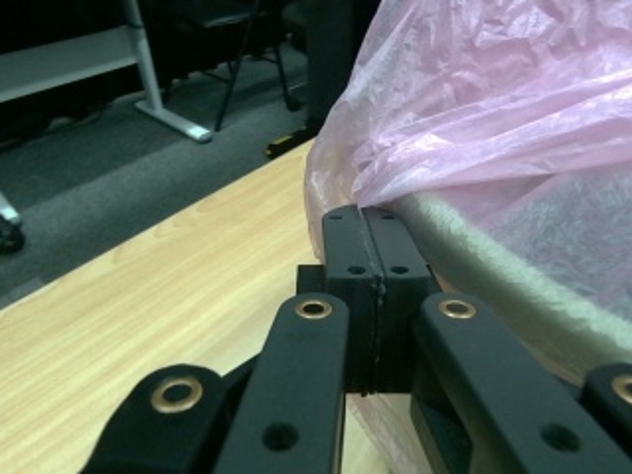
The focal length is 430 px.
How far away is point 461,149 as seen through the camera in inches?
4.80

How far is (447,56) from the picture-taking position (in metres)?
0.152

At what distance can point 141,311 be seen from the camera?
0.320 m

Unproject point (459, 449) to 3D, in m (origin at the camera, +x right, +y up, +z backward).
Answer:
(0.022, -0.033, -0.066)

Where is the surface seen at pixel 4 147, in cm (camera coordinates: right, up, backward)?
(-124.1, 35.9, -171.9)

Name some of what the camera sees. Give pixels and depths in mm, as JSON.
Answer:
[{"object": "pink bag", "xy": [536, 109], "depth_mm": 135}]

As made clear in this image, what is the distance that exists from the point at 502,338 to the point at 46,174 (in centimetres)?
188.3

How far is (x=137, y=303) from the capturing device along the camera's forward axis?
32.5cm

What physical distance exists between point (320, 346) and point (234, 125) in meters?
1.971

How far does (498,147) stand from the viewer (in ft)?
0.399

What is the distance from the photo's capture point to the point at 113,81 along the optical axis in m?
1.968

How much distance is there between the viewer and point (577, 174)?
11.8 cm

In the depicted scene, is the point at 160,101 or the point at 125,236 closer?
the point at 125,236

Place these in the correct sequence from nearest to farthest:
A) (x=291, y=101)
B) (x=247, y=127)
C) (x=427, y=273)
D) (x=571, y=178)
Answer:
(x=427, y=273) → (x=571, y=178) → (x=247, y=127) → (x=291, y=101)

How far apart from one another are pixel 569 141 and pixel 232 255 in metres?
0.285

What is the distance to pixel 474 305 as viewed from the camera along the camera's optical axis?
0.076 metres

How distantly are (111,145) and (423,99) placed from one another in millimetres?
1900

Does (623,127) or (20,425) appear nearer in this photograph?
(623,127)
